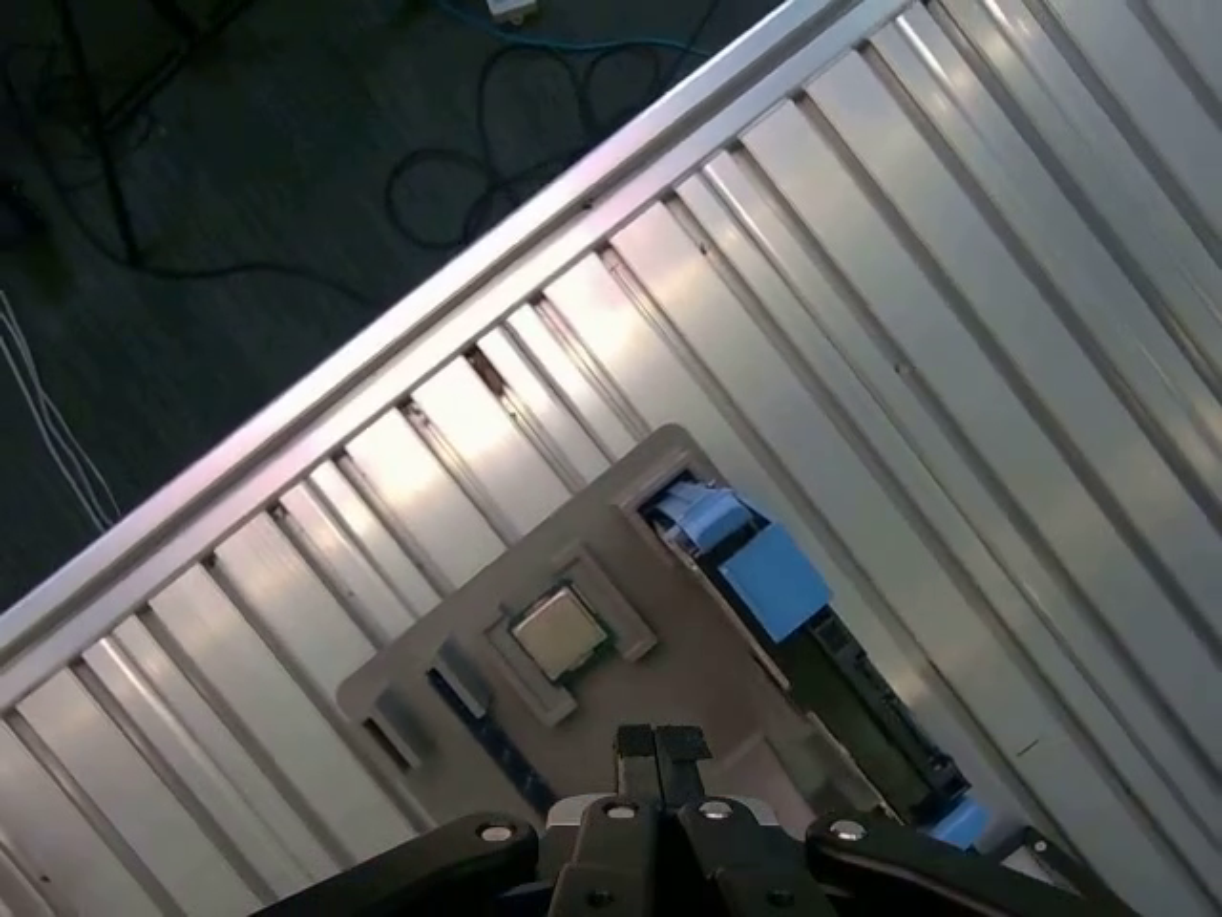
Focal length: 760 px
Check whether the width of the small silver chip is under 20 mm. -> no
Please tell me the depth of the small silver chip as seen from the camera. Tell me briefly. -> Approximately 342 mm.
